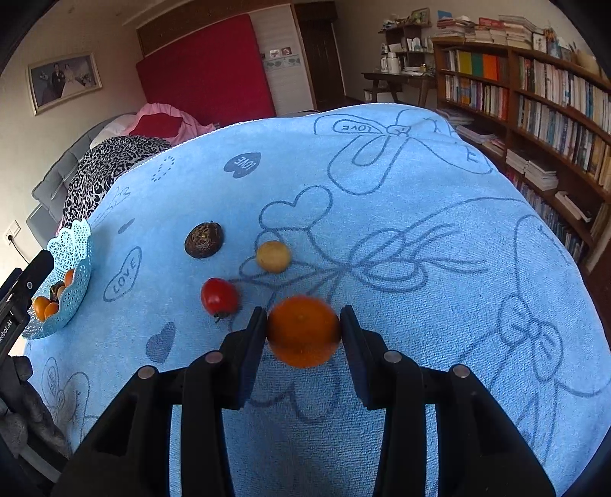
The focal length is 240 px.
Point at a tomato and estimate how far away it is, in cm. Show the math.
Position in the image: (219, 296)
Edges: (209, 278), (228, 315)
Size in pixels = sqrt((228 - 209)^2 + (315 - 278)^2) = 42 px
Physical size: about 2.9 cm
Depth = focal length * physical size / size in pixels = 240 * 2.9 / 42 = 16.6 cm
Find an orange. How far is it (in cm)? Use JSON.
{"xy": [304, 333], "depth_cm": 10.6}
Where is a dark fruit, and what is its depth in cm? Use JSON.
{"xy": [204, 240], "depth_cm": 20.6}
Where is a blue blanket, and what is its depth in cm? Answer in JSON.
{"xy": [397, 221], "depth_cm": 19.5}
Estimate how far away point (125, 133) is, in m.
1.366
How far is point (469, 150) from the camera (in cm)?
25.4
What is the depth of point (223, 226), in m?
0.238
